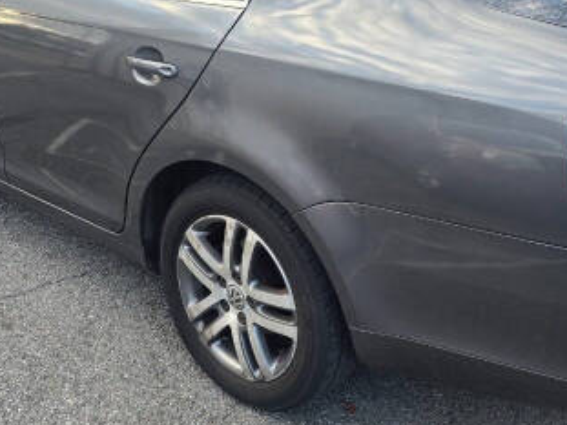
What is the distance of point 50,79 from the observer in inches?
108

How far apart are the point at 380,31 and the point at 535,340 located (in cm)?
78

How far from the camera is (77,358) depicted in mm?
2817

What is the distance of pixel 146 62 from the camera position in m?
2.40

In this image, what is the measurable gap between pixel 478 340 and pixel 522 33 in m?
0.69

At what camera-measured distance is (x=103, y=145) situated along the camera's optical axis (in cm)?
265

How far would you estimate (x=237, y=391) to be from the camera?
255cm

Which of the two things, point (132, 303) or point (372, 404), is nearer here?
point (372, 404)

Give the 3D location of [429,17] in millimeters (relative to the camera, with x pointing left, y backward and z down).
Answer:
(-343, -1969, -459)

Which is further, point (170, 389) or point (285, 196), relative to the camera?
point (170, 389)

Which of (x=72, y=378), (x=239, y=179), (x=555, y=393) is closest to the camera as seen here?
(x=555, y=393)

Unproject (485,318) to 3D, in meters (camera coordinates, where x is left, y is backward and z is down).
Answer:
(-0.45, -1.89, 0.23)

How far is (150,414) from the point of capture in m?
2.55

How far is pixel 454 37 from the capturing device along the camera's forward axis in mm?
1898

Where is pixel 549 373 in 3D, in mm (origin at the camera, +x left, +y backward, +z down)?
(-581, -1870, 349)

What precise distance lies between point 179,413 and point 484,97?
1356 mm

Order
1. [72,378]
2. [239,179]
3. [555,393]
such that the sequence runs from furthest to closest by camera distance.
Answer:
[72,378]
[239,179]
[555,393]

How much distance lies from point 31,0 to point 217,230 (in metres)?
1.05

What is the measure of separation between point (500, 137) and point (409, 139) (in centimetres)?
20

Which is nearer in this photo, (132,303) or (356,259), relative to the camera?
(356,259)

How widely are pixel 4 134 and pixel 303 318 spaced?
1.48 metres

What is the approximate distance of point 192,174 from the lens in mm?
2459

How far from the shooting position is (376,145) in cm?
191
